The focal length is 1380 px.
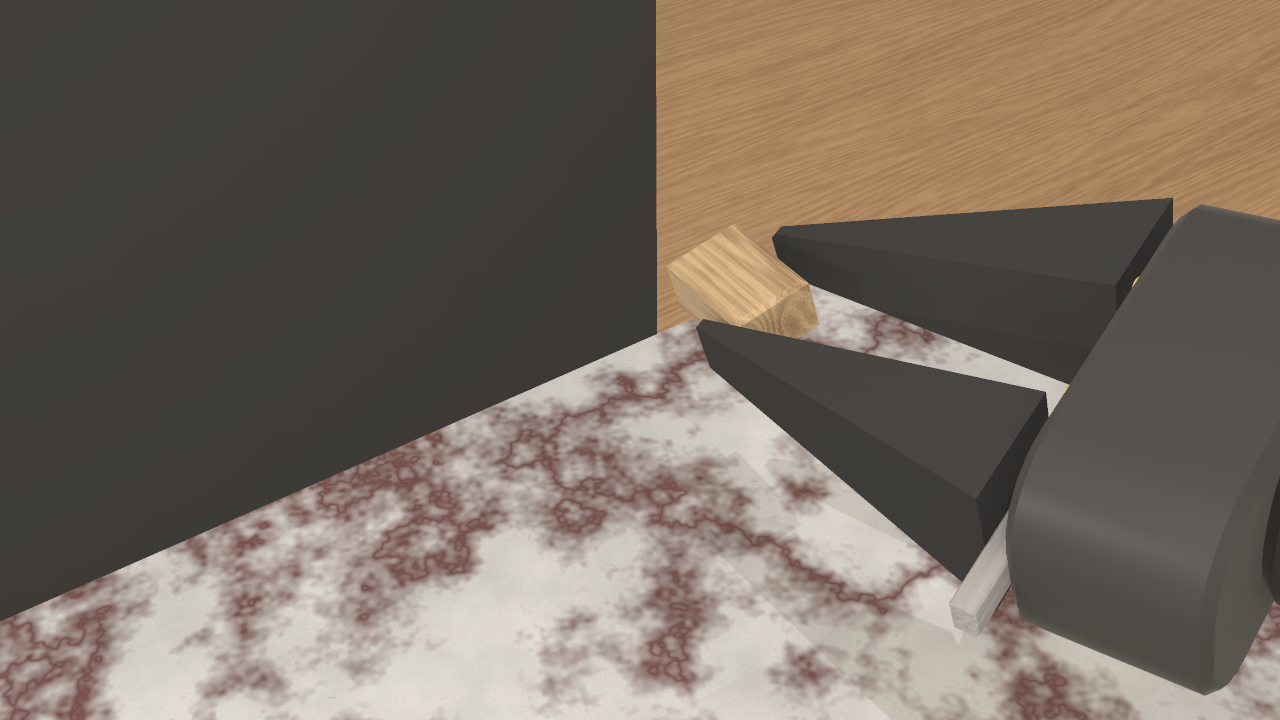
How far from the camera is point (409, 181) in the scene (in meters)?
0.869

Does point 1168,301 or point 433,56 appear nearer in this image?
point 1168,301

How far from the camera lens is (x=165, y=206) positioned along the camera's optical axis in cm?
78.2

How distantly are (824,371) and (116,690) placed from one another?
0.362m

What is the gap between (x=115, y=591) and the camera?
0.587m

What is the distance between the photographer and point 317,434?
939 mm

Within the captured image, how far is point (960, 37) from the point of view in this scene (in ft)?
8.559

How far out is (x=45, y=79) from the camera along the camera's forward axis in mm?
705

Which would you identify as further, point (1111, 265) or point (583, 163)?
point (583, 163)

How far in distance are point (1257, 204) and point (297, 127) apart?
1800 mm

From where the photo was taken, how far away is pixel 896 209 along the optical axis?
2169 millimetres

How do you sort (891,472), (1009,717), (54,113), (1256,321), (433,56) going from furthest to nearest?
(433,56) → (54,113) → (1009,717) → (891,472) → (1256,321)

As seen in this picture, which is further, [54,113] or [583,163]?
[583,163]

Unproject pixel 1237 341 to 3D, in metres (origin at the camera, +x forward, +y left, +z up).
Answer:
(0.274, -0.118, 0.004)

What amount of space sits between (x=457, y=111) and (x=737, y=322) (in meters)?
0.553

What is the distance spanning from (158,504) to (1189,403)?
75.8 cm

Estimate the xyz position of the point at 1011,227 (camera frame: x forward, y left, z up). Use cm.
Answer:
(33.2, -8.9, 3.2)

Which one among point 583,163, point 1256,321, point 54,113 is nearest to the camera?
point 1256,321

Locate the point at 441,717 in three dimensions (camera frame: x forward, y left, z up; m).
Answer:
(0.536, 0.077, -0.139)

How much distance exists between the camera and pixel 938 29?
263.5 centimetres

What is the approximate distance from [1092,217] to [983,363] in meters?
0.380

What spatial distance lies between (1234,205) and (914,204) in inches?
19.66

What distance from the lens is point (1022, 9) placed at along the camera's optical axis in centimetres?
269.5
